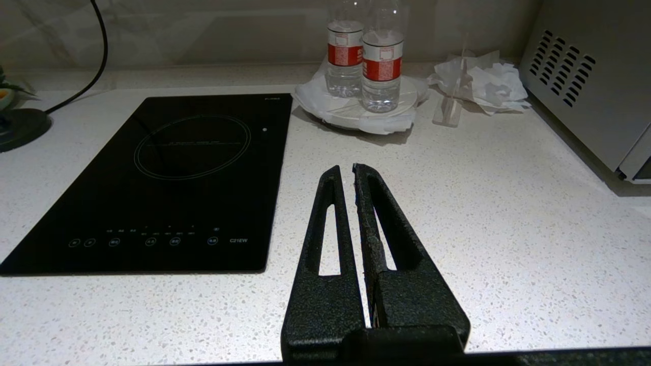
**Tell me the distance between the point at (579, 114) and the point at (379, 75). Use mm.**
About 324 millimetres

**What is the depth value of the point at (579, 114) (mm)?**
About 516 millimetres

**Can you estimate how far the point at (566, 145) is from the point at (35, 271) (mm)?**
About 765 millimetres

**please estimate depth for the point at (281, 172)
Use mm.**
About 497 millimetres

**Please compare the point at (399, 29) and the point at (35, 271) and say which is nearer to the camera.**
The point at (35, 271)

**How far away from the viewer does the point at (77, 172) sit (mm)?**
About 511 millimetres

